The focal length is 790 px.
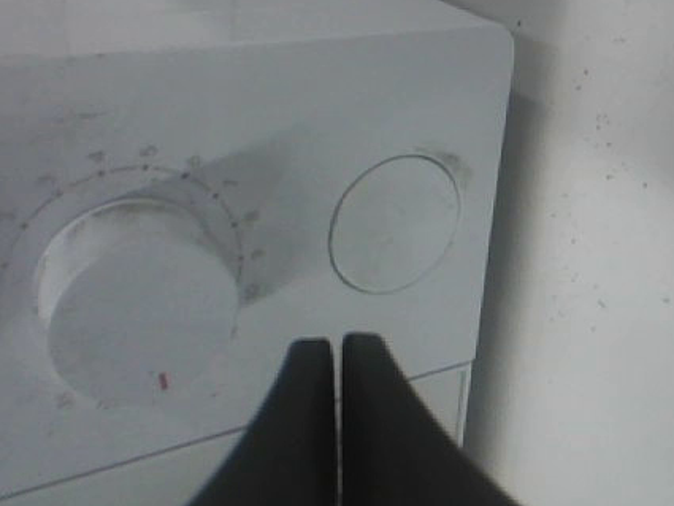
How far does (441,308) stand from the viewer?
203 mm

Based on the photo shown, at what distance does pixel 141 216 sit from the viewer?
0.147 meters

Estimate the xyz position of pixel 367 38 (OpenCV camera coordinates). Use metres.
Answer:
(0.006, -0.045, 0.163)

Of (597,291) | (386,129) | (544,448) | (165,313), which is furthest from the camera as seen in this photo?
(544,448)

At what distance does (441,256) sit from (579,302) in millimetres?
36

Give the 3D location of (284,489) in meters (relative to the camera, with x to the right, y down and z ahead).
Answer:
(-0.005, 0.022, 0.078)

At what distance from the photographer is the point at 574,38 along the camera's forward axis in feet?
0.624

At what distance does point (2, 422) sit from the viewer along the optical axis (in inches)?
6.43

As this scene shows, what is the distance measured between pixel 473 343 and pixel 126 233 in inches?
4.22

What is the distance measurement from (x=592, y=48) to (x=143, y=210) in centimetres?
11.1

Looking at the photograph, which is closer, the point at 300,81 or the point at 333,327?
the point at 300,81

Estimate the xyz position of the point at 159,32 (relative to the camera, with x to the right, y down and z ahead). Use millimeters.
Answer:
(-35, -44, 155)

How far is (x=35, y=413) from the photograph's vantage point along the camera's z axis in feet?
0.544

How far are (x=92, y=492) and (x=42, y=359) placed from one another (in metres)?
0.039

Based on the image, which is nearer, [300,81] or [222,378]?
[300,81]

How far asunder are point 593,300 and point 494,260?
0.039 metres

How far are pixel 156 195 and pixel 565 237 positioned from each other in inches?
4.10

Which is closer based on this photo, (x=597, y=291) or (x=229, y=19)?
(x=229, y=19)

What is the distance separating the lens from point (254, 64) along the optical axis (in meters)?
0.153

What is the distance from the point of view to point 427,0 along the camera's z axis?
200mm

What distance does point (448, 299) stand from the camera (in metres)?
0.203

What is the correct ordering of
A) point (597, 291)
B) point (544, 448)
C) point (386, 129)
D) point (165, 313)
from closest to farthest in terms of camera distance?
point (165, 313) < point (386, 129) < point (597, 291) < point (544, 448)

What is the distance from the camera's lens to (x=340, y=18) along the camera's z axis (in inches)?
6.95
